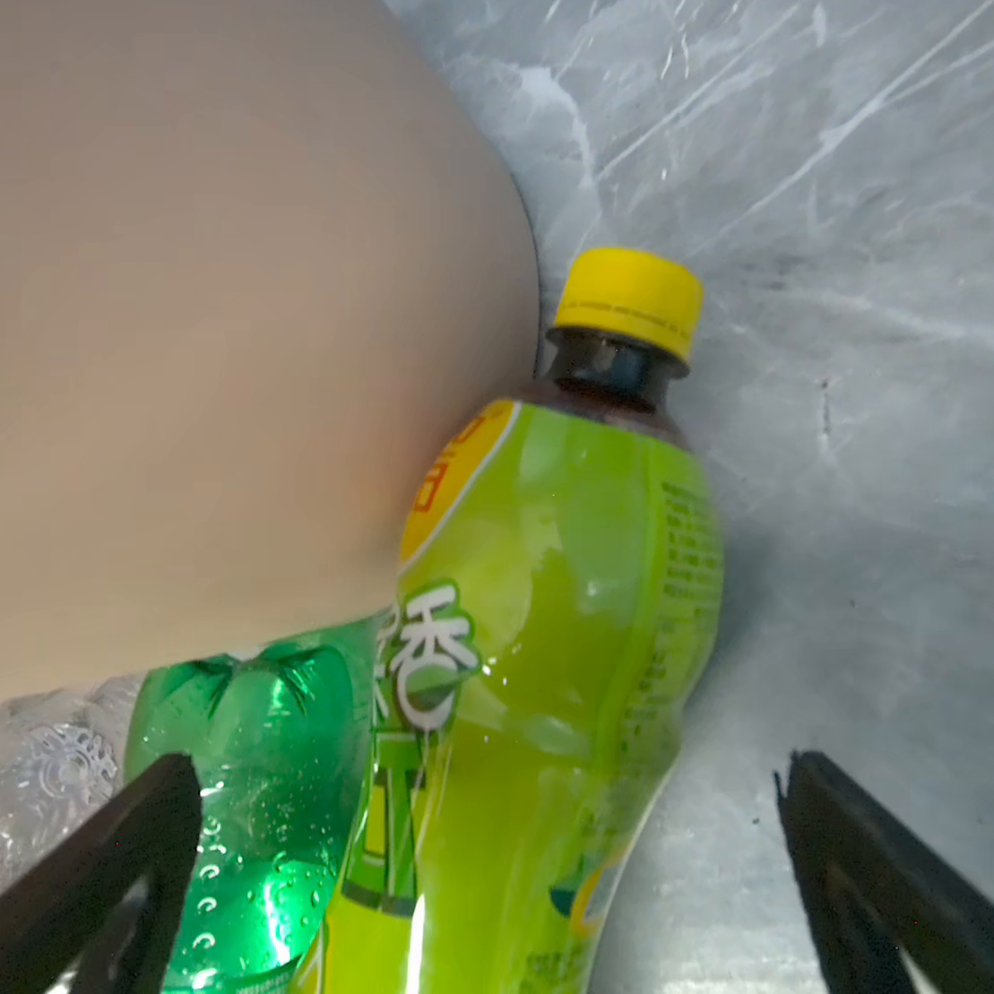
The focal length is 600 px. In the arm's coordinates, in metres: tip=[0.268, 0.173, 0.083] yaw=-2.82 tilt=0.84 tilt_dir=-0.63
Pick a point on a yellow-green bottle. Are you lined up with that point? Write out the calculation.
Yellow-green bottle: at (541, 627)
Spot straight below the gripper: (520, 762)
Gap right in the picture ~ 0.005 m
Gap up in the picture ~ 0.022 m
Picture right, in the arm's axes = (cos(yaw), sin(yaw)) = (cos(-2.82), sin(-2.82)) = (-0.949, -0.316)
Picture up, in the arm's axes = (-sin(yaw), cos(yaw)) = (0.316, -0.949)
Move = gap right * picture right + gap up * picture up = 0.005 * (-0.949, -0.316) + 0.022 * (0.316, -0.949) = (0.002, -0.022) m
Goal = tip + move = (0.268, 0.173) + (0.002, -0.022) = (0.270, 0.151) m
Distance to move = sqrt(0.002**2 + (-0.022)**2) = 0.022 m
Lined up (within 0.02 m)? 0.022 >= 0.02, so no
